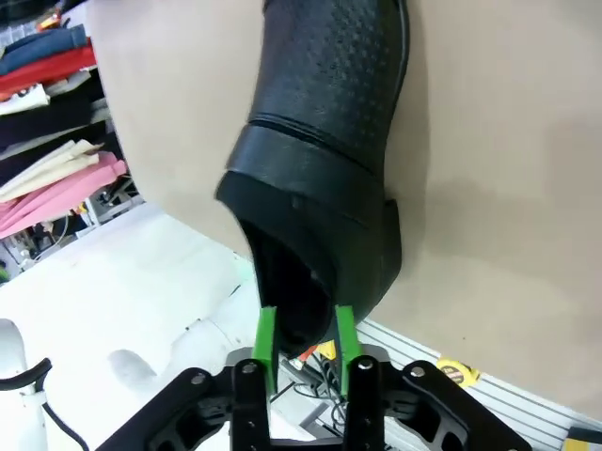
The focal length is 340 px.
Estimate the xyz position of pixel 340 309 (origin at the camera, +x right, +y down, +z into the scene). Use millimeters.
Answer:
(17, 33, 145)

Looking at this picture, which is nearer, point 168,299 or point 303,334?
point 303,334

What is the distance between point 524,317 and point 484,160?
0.340ft

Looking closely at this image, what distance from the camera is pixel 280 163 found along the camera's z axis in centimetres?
13.3

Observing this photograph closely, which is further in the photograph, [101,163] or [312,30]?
[101,163]

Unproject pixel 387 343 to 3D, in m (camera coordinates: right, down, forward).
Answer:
(0.142, 0.182, 0.531)

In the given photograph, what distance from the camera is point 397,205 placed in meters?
0.212

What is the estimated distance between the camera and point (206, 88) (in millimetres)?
289

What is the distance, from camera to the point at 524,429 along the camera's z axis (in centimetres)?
38.5

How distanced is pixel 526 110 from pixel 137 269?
1596 millimetres

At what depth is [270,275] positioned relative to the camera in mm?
187

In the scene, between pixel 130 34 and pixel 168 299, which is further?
pixel 168 299

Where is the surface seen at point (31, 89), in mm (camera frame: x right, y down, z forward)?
(-1004, -535, 908)

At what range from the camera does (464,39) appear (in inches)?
5.09

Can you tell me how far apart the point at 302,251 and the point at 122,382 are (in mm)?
557

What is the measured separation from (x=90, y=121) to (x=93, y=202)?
1639 mm

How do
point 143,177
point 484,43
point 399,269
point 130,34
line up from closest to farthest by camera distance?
point 484,43 < point 399,269 < point 130,34 < point 143,177

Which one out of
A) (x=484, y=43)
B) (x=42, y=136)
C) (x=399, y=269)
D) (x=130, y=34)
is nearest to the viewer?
(x=484, y=43)

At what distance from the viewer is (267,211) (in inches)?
5.45

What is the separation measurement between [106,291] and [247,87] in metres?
1.440

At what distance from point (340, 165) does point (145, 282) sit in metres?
1.538

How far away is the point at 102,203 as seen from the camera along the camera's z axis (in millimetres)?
2669

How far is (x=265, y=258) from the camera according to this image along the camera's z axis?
7.20 inches
